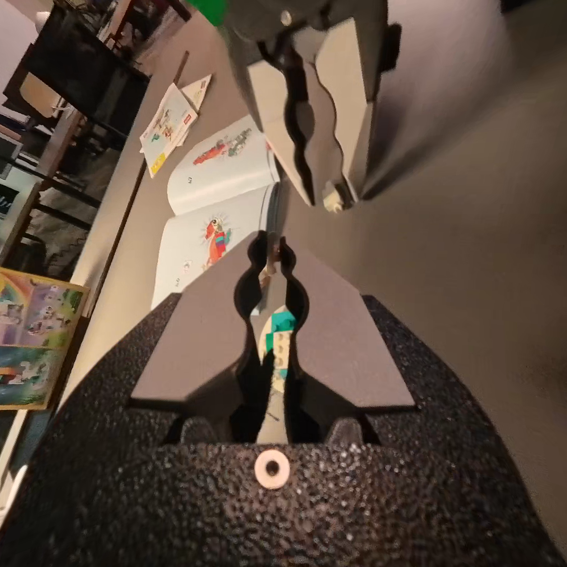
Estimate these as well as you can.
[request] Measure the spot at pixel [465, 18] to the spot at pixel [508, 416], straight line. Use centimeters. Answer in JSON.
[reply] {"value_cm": 26.0}
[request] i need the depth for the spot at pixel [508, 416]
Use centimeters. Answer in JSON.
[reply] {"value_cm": 13.6}
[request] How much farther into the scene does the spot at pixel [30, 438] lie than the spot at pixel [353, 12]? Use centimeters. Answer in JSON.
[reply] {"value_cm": 29.4}
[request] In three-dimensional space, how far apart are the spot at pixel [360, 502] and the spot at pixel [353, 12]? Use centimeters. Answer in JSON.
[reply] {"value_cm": 20.0}
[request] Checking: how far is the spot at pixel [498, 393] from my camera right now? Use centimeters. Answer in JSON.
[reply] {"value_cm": 14.0}
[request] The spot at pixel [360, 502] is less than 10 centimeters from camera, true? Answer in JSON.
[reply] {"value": true}
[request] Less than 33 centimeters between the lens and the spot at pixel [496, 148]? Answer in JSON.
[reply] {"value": true}
